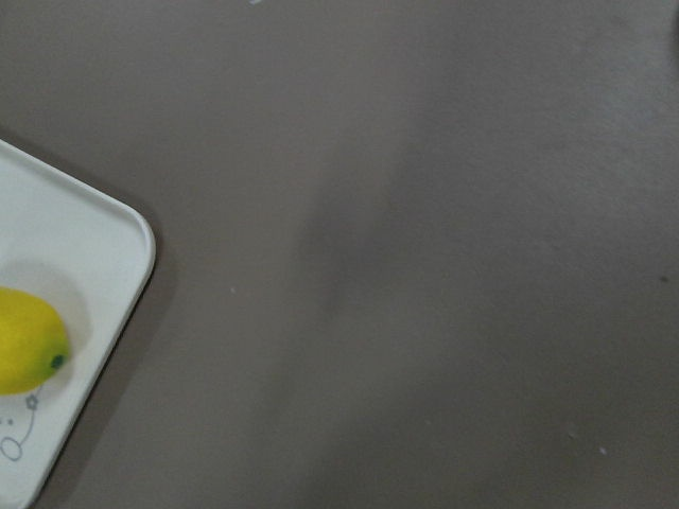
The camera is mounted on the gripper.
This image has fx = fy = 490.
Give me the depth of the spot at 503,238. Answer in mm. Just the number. 275
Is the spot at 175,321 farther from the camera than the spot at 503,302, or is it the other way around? spot at 175,321
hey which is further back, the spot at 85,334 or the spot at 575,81 spot at 85,334
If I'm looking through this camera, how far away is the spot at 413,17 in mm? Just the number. 307
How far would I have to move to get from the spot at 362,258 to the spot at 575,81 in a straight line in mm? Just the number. 158
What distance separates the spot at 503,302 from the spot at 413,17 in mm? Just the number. 184
